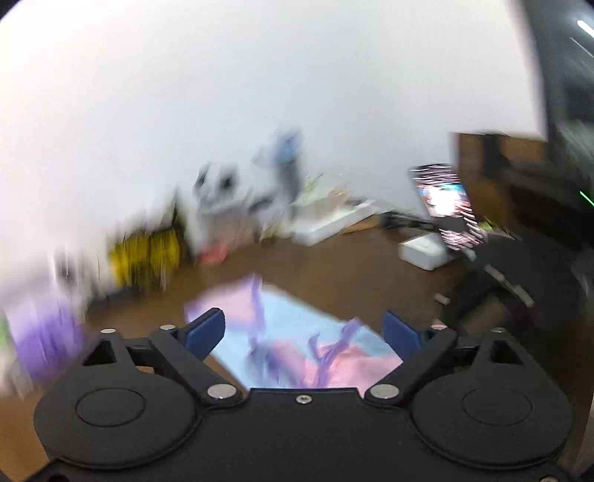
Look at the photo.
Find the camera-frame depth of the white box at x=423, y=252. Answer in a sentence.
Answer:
From where the picture was taken, the white box at x=423, y=252 is about 381 millimetres away.
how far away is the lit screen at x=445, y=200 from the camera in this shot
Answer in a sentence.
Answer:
Relative to the camera, the lit screen at x=445, y=200 sits at a depth of 395 millimetres.
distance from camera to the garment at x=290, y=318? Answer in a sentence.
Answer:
In this image, the depth of the garment at x=290, y=318 is roughly 344 millimetres.
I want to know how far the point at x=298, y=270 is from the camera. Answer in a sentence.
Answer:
The distance between the lens and the point at x=298, y=270 is 474 millimetres.
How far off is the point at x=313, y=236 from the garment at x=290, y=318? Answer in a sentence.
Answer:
Measured in 3D, the distance from the garment at x=290, y=318 to the point at x=313, y=236 is 263 millimetres.
